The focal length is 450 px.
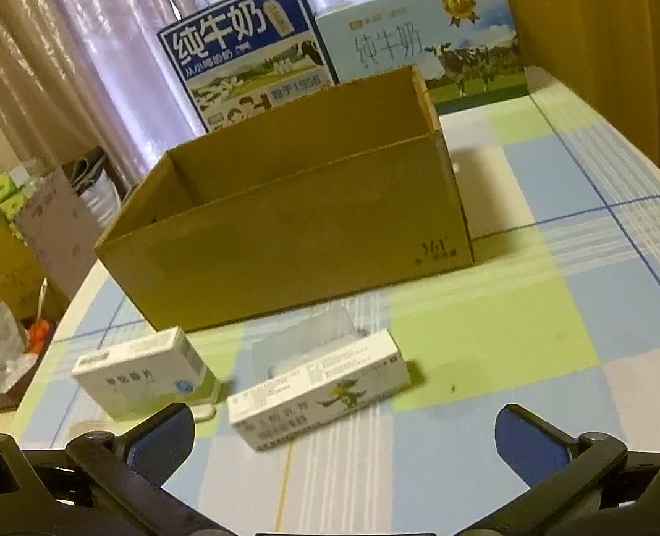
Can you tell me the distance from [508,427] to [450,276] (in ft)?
0.976

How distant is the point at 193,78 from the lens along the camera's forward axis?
2.146ft

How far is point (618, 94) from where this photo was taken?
0.735 meters

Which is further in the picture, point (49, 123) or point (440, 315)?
point (49, 123)

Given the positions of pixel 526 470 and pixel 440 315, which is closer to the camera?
pixel 526 470

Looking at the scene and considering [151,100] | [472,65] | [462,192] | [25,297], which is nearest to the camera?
[462,192]

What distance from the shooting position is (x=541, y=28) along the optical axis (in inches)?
26.85

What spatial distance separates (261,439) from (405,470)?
4.24 inches

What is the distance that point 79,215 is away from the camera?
4.746 ft

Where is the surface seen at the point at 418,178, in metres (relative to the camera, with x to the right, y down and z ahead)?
(0.067, -0.069, 0.345)

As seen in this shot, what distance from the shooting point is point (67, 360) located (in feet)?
1.731

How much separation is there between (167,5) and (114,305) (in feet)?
4.236

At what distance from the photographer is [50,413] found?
0.454 meters

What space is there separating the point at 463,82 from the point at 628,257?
1.326 ft

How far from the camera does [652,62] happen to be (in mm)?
681

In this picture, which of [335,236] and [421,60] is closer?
[335,236]

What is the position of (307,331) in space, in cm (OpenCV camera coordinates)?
(-2.0, 5.7, 40.9)

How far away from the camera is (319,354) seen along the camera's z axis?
38.0 centimetres

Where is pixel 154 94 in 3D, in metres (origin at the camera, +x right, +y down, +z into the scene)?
(-0.677, -0.673, 1.609)

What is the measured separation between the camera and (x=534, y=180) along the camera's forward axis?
46.2 centimetres

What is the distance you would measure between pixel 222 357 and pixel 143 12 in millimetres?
1515

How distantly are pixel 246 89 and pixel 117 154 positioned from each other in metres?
1.266

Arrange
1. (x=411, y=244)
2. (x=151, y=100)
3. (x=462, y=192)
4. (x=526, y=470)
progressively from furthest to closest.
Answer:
1. (x=151, y=100)
2. (x=462, y=192)
3. (x=411, y=244)
4. (x=526, y=470)
